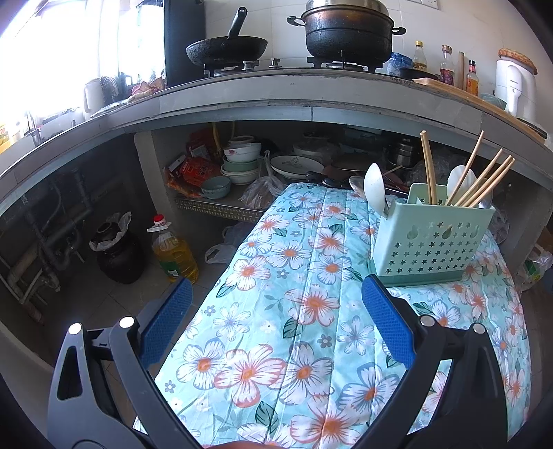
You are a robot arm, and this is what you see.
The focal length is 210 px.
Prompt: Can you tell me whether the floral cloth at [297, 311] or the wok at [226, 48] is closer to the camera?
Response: floral cloth

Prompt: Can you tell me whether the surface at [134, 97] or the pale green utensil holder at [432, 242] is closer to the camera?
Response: pale green utensil holder at [432, 242]

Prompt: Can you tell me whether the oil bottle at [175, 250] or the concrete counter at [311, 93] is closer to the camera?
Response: concrete counter

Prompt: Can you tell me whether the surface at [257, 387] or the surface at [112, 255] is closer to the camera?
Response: surface at [257, 387]

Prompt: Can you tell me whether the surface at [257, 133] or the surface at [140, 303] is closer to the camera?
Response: surface at [140, 303]

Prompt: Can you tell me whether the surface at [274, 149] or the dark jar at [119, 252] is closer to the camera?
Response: dark jar at [119, 252]

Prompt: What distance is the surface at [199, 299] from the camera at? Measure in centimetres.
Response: 80.2

